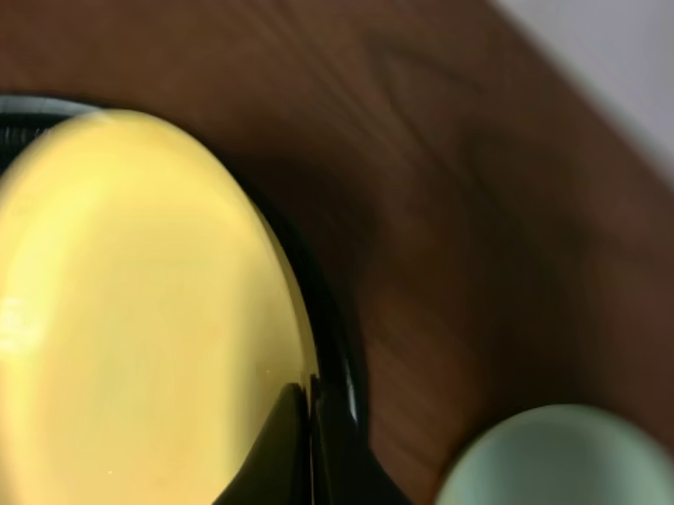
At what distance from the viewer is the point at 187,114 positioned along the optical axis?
0.28 m

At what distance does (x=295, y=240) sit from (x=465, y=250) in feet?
0.36

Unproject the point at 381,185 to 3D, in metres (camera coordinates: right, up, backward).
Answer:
(0.028, 0.043, -0.297)

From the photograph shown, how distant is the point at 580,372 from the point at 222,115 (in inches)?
11.13

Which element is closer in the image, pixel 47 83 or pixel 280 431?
pixel 280 431

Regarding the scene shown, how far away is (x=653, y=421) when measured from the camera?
31.4 cm

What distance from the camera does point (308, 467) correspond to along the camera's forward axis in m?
0.07

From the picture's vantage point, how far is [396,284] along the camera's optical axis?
29.0 centimetres

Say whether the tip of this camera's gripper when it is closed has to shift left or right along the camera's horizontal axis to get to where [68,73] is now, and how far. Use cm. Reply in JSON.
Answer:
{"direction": "left", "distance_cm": 15.6}

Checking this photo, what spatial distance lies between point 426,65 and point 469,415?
0.23 metres

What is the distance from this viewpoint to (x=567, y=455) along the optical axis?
11.50 inches

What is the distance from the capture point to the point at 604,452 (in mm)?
297

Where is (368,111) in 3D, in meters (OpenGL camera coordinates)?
(0.020, 0.093, -0.304)

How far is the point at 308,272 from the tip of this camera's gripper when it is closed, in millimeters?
183

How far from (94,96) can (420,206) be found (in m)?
0.22

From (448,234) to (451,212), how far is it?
0.01 m

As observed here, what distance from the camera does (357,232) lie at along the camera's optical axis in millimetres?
289

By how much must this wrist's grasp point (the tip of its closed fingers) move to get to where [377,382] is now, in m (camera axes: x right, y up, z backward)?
(0.032, -0.044, -0.183)

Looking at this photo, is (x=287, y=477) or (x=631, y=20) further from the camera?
(x=631, y=20)

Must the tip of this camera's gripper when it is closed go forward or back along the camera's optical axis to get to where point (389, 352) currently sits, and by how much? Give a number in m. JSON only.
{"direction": "forward", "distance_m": 0.187}

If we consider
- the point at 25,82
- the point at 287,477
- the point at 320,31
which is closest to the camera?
the point at 287,477

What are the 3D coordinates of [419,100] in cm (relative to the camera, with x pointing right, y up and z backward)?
(5.5, 10.3, -31.3)

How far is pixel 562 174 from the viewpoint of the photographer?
32.8 centimetres

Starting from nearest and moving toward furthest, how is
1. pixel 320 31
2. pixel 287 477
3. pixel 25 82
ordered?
1. pixel 287 477
2. pixel 25 82
3. pixel 320 31

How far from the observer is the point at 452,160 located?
12.27 inches

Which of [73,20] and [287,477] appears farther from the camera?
[73,20]

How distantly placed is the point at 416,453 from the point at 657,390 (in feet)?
0.56
